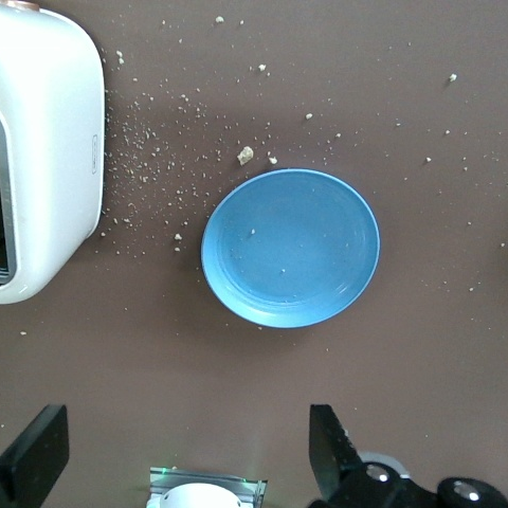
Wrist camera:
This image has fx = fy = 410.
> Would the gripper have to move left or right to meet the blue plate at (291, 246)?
right
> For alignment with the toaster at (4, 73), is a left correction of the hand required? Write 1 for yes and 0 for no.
1
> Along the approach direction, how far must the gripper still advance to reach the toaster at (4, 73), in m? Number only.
0.108
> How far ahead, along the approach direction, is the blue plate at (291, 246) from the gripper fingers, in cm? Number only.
31.6
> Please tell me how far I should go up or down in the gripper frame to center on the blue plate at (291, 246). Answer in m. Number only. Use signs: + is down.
-0.049
